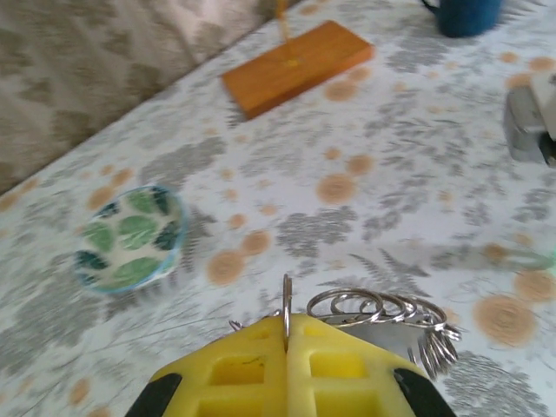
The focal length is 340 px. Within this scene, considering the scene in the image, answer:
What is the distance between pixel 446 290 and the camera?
0.935 ft

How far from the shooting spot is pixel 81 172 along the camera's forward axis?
51.8cm

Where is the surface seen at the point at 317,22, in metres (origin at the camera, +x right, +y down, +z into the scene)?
(0.065, -0.333, 0.599)

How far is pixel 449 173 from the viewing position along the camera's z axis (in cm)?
35.0

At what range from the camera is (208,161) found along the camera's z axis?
1.501 feet

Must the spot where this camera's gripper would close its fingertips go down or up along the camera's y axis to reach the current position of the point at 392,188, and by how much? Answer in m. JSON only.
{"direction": "up", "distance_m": 0.057}

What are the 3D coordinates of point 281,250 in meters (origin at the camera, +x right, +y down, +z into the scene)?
(0.000, 0.043, 0.349)

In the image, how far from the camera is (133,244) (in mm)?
386

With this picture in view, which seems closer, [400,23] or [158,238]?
[158,238]

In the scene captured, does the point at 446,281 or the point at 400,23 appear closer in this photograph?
the point at 446,281

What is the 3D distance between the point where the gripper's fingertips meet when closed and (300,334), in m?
0.017

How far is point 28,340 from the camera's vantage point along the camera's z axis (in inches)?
14.30

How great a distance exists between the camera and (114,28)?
51.6 cm

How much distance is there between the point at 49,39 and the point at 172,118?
0.195m

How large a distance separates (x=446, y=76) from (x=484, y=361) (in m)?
0.346

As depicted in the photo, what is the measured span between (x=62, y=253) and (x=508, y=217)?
50.4 cm

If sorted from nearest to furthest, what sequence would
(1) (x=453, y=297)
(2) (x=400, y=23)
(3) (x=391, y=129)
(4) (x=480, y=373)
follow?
(4) (x=480, y=373)
(1) (x=453, y=297)
(3) (x=391, y=129)
(2) (x=400, y=23)

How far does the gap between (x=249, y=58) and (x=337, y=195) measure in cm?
34.7

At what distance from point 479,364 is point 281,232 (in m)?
0.206

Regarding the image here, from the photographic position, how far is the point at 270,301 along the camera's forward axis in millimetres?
320

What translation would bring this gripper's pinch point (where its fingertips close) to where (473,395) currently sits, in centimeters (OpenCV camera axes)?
(13.5, 9.9, 14.6)

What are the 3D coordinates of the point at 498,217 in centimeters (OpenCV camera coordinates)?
(20.1, 0.8, 31.0)

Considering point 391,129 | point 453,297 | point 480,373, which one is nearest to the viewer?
point 480,373

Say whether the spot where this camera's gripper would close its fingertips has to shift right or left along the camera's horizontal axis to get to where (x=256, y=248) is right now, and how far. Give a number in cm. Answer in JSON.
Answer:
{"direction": "left", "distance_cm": 2.7}

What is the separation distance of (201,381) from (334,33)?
1.863 feet

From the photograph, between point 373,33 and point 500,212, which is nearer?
point 500,212

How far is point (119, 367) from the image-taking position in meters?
0.319
